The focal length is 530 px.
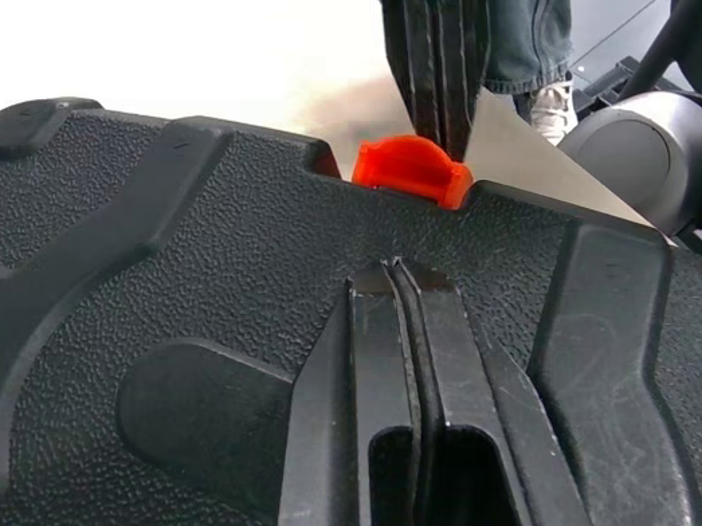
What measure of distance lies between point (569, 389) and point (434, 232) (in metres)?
0.041

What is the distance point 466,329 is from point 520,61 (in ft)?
2.758

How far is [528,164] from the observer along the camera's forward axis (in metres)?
0.182

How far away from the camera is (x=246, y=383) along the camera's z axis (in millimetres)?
99

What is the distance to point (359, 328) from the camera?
0.070 m

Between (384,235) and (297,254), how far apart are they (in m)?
0.019

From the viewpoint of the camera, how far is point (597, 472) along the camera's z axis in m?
0.078

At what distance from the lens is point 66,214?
0.428ft

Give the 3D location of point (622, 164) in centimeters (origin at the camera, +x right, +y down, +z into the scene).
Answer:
(16.4, -6.0, 31.9)

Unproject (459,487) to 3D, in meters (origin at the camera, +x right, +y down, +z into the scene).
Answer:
(0.013, 0.026, 0.062)

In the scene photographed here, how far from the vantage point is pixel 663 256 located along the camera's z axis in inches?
4.03

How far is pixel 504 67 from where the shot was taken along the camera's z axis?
0.825 metres

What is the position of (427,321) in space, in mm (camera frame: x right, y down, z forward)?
(11, 8, 74)

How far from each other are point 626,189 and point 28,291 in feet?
1.041

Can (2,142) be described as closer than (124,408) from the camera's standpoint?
No

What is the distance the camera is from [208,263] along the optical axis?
116 millimetres

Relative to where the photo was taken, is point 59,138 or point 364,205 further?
point 59,138

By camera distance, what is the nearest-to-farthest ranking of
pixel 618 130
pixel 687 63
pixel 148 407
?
pixel 148 407 → pixel 618 130 → pixel 687 63

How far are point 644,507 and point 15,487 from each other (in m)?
0.105

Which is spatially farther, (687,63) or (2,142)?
(687,63)

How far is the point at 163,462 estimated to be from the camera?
9.4cm

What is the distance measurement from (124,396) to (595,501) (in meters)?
0.082

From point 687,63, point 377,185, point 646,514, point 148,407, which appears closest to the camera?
point 646,514
